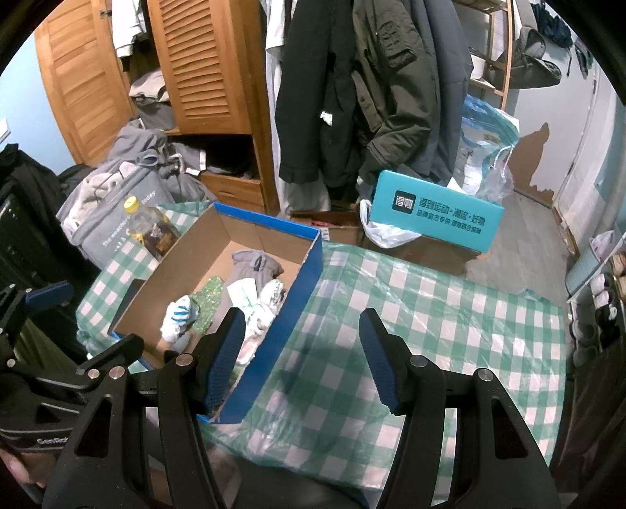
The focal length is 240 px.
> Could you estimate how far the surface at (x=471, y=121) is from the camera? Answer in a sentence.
The surface at (x=471, y=121) lies at roughly 41.6 centimetres from the camera.
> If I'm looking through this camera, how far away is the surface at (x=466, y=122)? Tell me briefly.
The scene depth at the surface at (x=466, y=122) is 42.2 centimetres.
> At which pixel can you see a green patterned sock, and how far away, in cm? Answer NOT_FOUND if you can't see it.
(x=207, y=297), 42.2 centimetres
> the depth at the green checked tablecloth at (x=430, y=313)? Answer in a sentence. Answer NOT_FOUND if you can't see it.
The photo places the green checked tablecloth at (x=430, y=313) at a depth of 38.4 centimetres.
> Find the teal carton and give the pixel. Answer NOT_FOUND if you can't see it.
(x=434, y=215)
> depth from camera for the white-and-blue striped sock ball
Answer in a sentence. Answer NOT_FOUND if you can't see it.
The white-and-blue striped sock ball appears at a camera distance of 35.7 centimetres.
